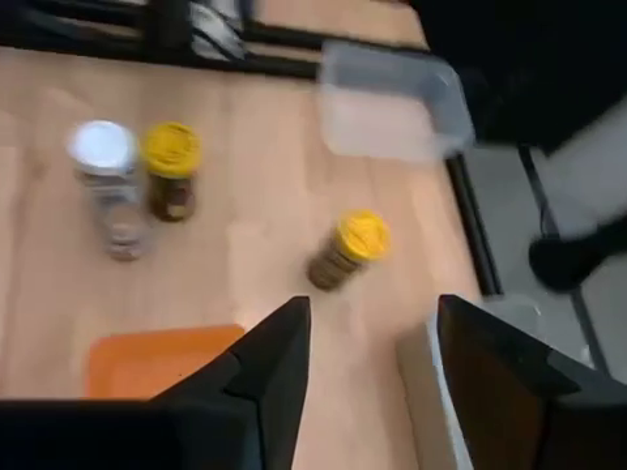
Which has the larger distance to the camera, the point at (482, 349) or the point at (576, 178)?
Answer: point at (576, 178)
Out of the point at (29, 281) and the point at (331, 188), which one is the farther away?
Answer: point at (331, 188)
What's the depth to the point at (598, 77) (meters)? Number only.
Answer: 1.467
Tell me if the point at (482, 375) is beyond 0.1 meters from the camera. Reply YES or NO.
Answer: NO
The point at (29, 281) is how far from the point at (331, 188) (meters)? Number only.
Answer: 0.317
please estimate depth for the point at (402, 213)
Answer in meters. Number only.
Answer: 0.528
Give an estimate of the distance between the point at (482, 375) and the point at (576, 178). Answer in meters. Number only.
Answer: 2.271
